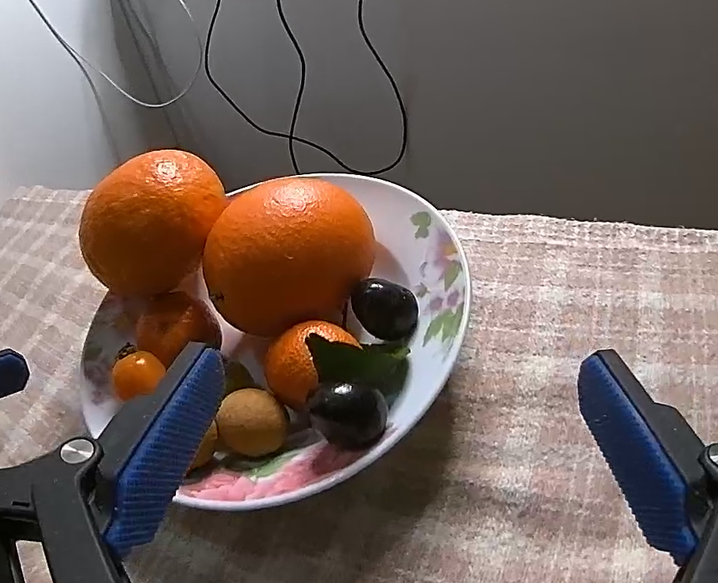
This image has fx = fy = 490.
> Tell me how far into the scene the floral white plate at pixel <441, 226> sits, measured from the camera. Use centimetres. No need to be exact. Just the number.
21
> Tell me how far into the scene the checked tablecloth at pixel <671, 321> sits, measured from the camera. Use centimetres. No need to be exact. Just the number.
18
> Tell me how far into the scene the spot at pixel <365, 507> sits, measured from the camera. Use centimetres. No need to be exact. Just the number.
17
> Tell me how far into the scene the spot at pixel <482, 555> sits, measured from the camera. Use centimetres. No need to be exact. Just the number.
14
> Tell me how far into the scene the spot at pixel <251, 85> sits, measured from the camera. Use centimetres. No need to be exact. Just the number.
56
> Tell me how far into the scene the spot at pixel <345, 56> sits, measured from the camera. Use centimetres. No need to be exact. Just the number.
50
